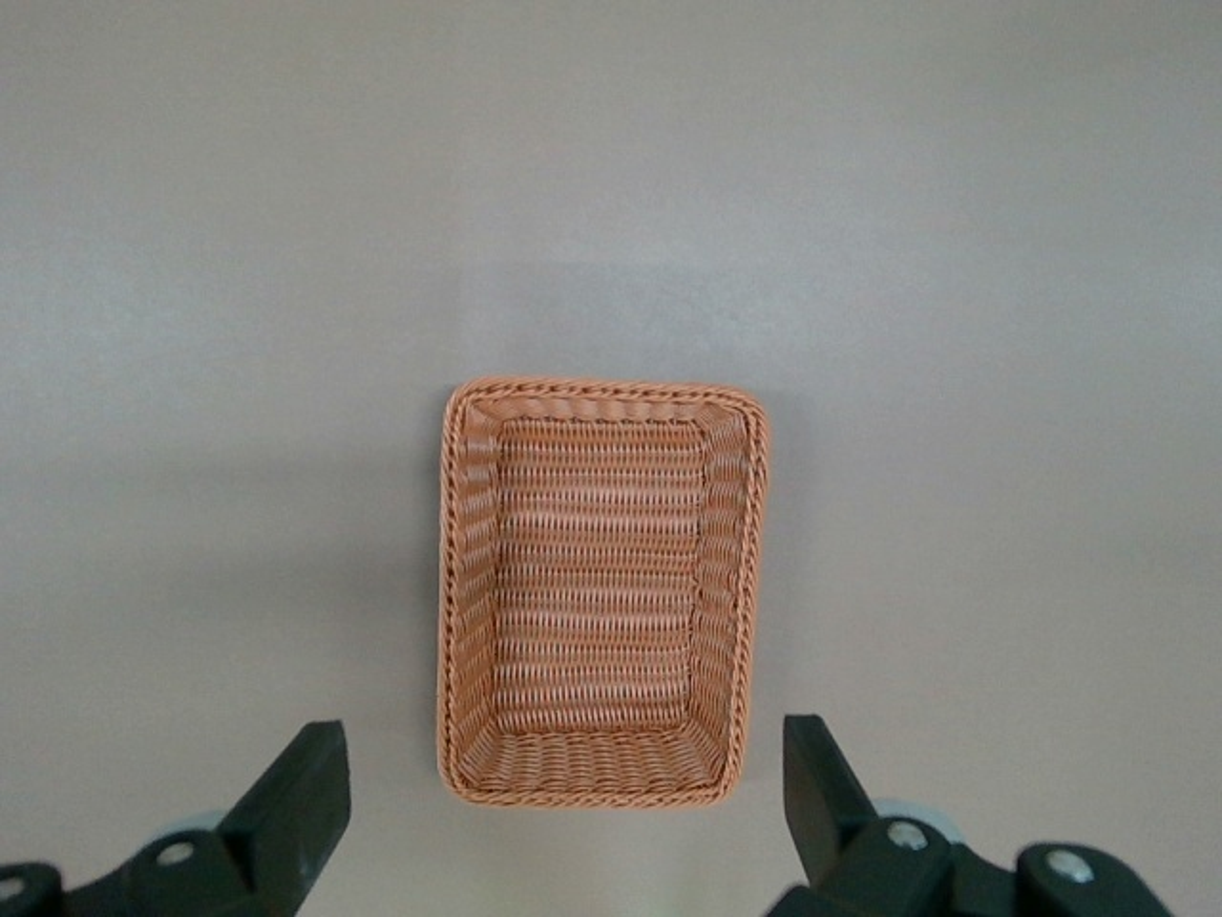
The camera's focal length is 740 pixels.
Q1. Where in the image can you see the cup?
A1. Not in view.

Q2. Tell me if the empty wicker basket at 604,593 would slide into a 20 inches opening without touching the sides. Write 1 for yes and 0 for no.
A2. 1

